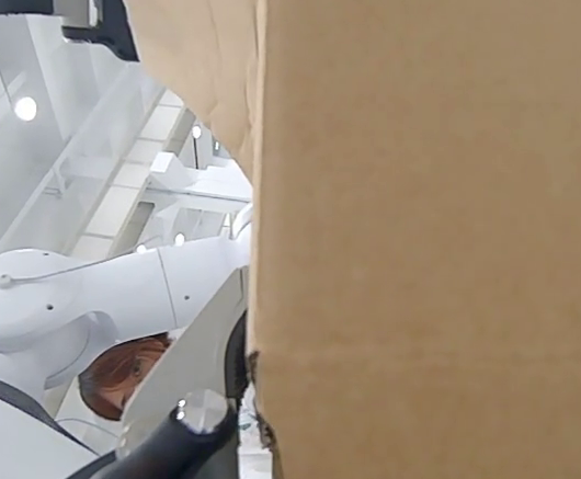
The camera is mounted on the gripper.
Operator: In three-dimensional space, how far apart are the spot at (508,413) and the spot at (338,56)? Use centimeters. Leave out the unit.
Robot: 6.4
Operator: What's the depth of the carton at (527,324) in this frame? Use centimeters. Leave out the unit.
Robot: 6.7
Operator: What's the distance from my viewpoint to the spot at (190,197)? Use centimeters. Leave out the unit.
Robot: 590.9
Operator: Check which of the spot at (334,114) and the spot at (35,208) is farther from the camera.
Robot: spot at (35,208)
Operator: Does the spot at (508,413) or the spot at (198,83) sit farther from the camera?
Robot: spot at (198,83)
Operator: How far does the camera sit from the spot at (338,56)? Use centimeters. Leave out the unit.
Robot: 9.2
